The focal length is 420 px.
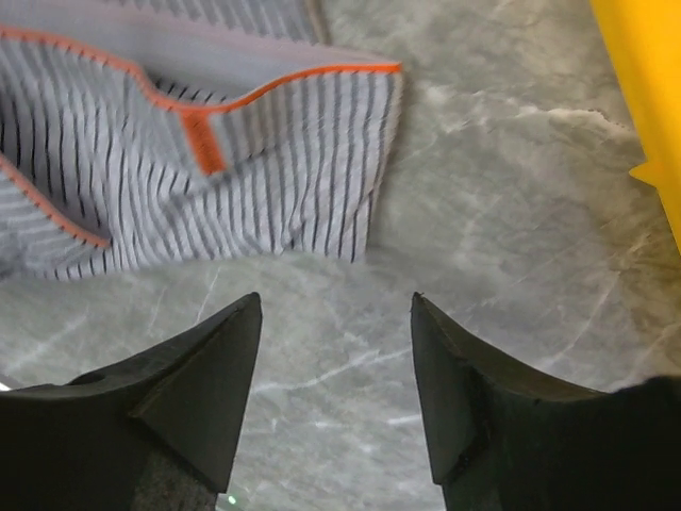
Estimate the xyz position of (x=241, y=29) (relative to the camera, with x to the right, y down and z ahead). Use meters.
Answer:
(-0.043, -0.089, 0.165)

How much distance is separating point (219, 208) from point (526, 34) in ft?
0.468

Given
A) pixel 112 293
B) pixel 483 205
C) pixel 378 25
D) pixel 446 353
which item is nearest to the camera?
pixel 446 353

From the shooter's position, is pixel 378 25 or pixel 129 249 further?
pixel 129 249

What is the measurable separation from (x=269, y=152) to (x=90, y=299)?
5.73 inches

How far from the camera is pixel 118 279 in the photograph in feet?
0.742

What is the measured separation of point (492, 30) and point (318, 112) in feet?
0.233

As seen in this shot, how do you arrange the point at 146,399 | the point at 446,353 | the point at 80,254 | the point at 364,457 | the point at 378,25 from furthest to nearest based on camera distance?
the point at 364,457
the point at 80,254
the point at 378,25
the point at 446,353
the point at 146,399

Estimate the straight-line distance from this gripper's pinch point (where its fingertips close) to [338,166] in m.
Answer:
0.062

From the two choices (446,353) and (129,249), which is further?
(129,249)

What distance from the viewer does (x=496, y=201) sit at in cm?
17.7

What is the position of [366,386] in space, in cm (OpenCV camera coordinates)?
(1.0, 7.3, 22.9)

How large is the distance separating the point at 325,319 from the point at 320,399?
2.16 inches

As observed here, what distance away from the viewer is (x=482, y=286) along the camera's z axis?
0.637 feet

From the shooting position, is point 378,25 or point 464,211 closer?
point 378,25

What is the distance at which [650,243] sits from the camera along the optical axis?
17.4 centimetres

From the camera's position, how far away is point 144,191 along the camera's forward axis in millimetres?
188

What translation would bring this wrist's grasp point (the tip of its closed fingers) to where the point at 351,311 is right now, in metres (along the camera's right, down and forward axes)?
(0.007, 0.011, 0.061)

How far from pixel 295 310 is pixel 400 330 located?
0.180 ft

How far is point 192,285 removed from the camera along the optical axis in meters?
0.220

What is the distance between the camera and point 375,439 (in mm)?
245

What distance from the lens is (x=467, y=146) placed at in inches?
6.68

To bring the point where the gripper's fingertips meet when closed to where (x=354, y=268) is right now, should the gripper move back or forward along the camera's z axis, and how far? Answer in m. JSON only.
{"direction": "forward", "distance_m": 0.051}

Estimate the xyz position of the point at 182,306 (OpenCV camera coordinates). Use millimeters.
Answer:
(-90, 29, 227)

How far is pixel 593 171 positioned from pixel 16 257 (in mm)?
269

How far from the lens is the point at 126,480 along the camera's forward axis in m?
0.065

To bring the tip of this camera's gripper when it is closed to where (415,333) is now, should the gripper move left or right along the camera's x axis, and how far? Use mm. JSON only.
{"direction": "right", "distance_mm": 27}
